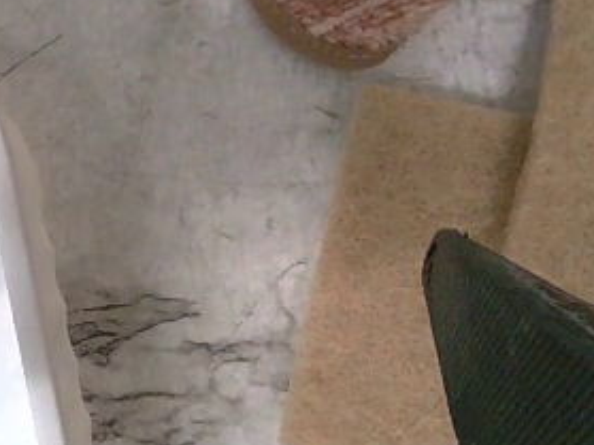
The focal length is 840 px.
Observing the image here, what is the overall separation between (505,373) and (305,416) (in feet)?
0.37

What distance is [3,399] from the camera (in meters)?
0.23

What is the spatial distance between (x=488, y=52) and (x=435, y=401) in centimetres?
9.5

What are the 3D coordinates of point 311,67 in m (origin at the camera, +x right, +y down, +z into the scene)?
(0.004, -0.043, 0.233)

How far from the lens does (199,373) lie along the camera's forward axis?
233 mm

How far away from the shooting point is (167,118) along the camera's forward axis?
0.23m

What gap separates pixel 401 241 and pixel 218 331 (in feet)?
0.18

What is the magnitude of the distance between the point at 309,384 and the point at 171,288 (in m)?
0.05

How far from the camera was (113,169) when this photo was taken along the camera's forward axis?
0.23m

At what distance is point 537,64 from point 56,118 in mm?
134

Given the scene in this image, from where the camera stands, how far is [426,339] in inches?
8.82

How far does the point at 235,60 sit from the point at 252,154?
2.7cm

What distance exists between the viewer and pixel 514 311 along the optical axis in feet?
0.38

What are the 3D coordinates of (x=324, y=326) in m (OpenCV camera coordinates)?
(0.007, 0.027, 0.225)

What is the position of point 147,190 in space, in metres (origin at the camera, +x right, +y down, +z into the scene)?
(-0.042, -0.009, 0.232)

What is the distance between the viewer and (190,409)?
23.3cm

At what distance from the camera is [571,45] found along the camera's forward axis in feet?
0.71

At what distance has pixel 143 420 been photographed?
0.23 m
